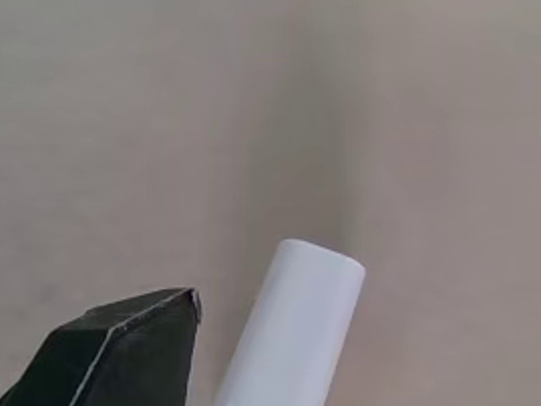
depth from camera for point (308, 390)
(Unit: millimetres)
187 mm
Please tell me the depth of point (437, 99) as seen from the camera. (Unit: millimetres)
264 mm
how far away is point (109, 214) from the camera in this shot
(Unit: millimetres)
232 mm
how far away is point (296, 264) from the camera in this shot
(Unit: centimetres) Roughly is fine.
20 cm
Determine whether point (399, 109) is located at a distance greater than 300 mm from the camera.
nope
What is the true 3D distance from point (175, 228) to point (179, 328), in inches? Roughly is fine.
5 in
